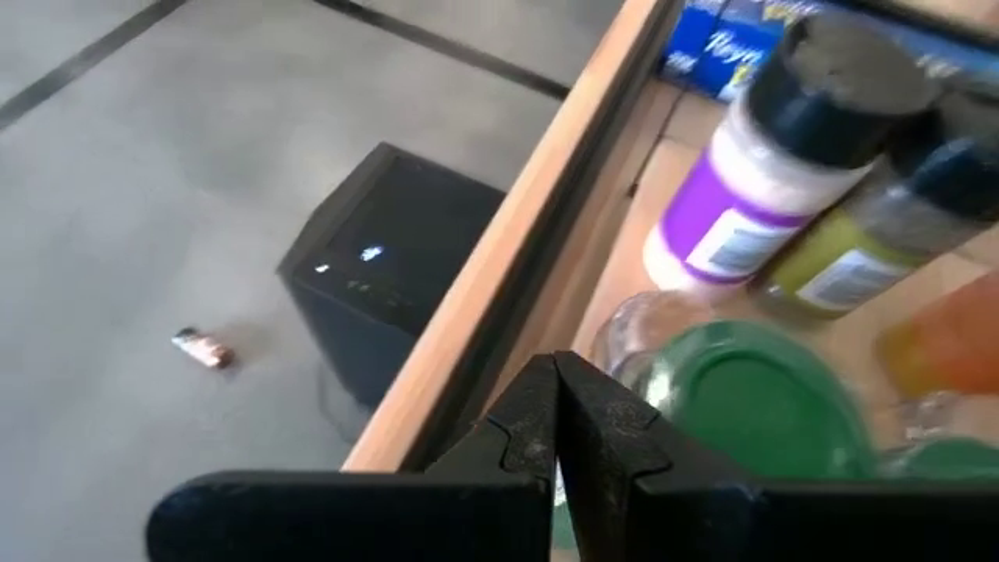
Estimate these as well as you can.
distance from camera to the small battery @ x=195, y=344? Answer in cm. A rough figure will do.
About 95 centimetres
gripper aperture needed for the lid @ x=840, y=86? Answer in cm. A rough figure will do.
About 4 centimetres
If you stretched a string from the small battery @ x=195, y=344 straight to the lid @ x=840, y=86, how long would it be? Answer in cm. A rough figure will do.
About 107 centimetres
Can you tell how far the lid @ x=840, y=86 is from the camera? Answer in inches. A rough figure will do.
About 5 inches
